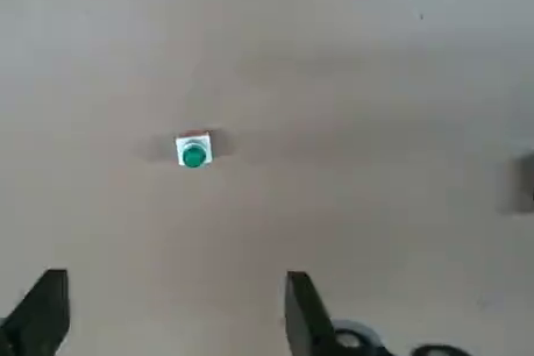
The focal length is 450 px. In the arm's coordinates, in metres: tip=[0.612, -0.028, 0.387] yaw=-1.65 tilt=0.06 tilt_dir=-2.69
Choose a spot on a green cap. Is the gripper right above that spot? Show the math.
Green cap: pixel (192, 154)
Spot straight below the gripper: (191, 122)
Gap right in the picture ≈ 0.002 m
Gap up in the picture ≈ -0.023 m
Picture right, in the arm's axes = (cos(yaw), sin(yaw)) = (cos(-1.65), sin(-1.65)) = (-0.079, -0.997)
Picture up, in the arm's axes = (-sin(yaw), cos(yaw)) = (0.997, -0.079)
Move = gap right × picture right + gap up × picture up = 0.002 × (-0.079, -0.997) + (-0.023) × (0.997, -0.079) = (-0.023, 0.000) m
New position = tip + move = (0.612, -0.028) + (-0.023, 0.000) = (0.589, -0.028) m
Length of the move = √((-0.023)² + 0.000²) = 0.023 m
Lined up (within 0.02 m)? 0.023 ≥ 0.02, so no
